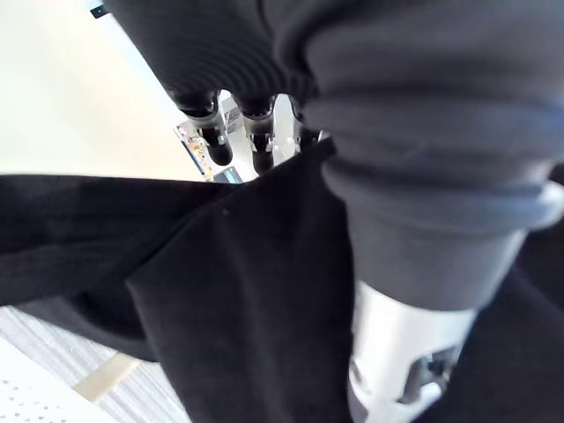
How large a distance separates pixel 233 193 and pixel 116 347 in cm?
10.5

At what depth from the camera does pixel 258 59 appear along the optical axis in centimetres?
6.8

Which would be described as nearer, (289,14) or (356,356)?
(289,14)

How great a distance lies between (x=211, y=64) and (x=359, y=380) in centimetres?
9.6

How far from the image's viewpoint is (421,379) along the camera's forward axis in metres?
0.06

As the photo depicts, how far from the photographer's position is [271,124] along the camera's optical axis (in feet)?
0.53

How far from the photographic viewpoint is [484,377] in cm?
8.3

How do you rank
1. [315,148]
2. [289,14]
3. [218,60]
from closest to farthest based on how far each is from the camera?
[289,14] → [218,60] → [315,148]

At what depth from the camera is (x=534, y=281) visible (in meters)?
0.12

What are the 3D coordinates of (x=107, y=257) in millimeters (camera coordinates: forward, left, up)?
(130, 88, -18)

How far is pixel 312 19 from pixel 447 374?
0.270ft

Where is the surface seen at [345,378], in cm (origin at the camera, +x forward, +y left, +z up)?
(9.4, -2.0, -5.6)

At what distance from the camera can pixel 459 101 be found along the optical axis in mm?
45

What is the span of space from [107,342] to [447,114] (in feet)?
0.56

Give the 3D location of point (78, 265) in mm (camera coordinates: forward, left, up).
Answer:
(127, 100, -21)

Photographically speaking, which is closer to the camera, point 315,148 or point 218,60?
point 218,60

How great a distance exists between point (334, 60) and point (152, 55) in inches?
2.14

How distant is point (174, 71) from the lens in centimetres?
7.9

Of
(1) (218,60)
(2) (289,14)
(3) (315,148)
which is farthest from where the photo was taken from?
(3) (315,148)

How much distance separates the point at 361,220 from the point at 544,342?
2.99 inches

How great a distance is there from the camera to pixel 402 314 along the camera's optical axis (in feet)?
0.20

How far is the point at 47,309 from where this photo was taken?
0.14 metres

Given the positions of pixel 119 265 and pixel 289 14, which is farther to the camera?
pixel 119 265
